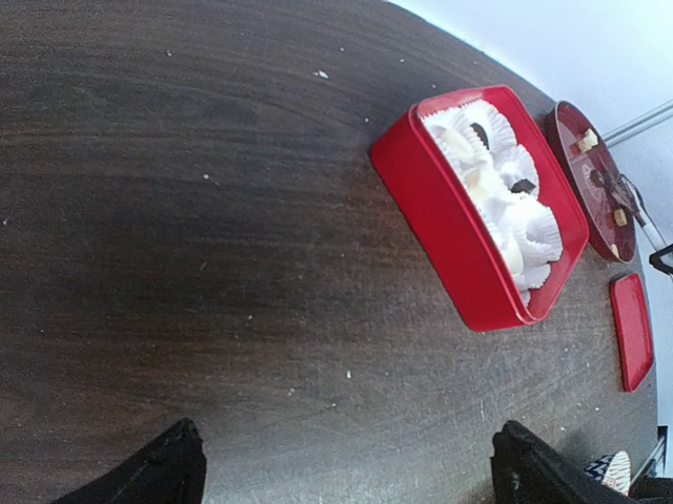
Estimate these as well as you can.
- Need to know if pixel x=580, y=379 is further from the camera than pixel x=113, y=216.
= yep
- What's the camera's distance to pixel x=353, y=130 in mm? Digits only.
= 269
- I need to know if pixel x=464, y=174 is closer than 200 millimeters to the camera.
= nope
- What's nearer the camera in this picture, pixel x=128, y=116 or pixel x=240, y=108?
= pixel x=128, y=116
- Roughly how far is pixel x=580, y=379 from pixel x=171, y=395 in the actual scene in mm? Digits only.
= 426
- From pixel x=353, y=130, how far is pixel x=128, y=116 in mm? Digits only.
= 168
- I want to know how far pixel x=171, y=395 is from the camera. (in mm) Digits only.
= 165
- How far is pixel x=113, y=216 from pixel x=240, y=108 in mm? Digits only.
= 115
